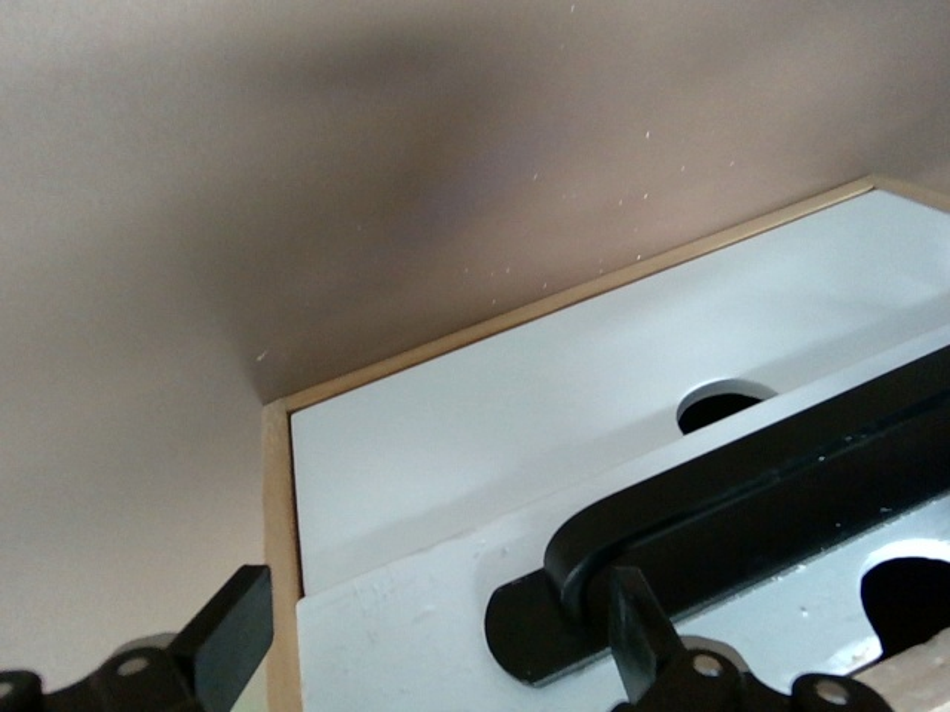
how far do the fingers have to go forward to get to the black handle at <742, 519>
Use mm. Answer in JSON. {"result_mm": 6}
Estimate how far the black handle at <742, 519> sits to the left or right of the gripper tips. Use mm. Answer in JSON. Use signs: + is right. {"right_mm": 88}
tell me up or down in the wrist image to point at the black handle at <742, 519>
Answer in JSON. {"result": "up"}
